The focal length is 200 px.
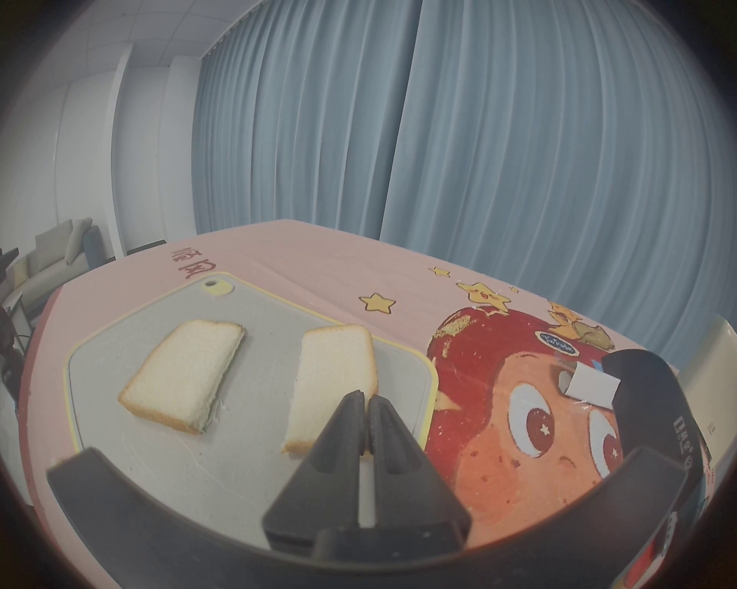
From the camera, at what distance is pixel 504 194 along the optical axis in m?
0.61

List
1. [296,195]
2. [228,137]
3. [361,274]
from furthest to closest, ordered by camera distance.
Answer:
[228,137]
[296,195]
[361,274]

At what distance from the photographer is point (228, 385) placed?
9.3cm

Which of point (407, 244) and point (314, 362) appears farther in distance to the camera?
point (407, 244)

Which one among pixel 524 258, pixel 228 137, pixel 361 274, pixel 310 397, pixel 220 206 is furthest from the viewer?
pixel 220 206

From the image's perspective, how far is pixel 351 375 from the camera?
10.1 centimetres

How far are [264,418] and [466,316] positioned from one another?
0.20m

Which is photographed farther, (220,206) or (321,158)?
(220,206)

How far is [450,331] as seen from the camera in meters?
0.18

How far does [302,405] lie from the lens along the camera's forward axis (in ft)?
0.29

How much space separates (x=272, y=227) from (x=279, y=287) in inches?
11.82

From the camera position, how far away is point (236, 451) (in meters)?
0.07

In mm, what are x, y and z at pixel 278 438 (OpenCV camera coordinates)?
(-42, 68, 77)

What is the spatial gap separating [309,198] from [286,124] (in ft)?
1.76

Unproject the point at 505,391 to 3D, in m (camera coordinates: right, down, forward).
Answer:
(0.100, 0.070, 0.119)

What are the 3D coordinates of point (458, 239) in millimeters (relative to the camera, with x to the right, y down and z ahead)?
(397, -242, 812)

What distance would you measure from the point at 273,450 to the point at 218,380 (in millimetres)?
49

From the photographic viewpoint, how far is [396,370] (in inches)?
4.91

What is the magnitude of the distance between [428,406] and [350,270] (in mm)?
195

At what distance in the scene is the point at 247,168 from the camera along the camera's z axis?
1.27 metres

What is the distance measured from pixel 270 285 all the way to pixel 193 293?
82 mm

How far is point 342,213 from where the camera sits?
1000 millimetres
